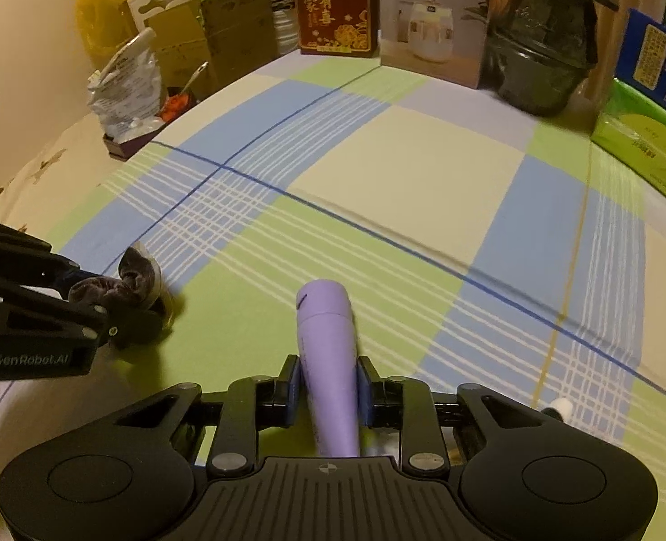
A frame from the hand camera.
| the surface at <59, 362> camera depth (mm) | 89 |
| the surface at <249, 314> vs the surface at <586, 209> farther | surface at <586, 209> |
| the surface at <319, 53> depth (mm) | 421 |
